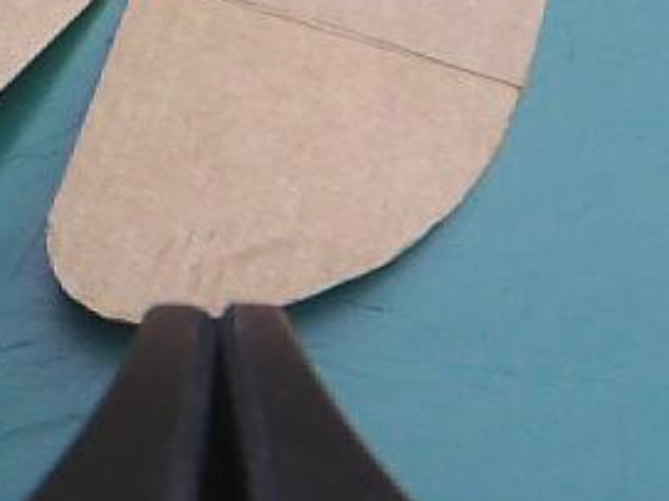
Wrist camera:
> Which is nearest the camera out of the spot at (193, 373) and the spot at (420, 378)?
The spot at (193, 373) is the nearer one.
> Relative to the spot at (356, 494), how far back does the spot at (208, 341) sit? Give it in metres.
0.022 metres farther.
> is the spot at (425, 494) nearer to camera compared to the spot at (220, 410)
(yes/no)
No.
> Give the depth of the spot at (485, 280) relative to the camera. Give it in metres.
Estimated at 0.215 metres.
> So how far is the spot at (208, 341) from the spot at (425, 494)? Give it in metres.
My estimate is 0.097 metres.
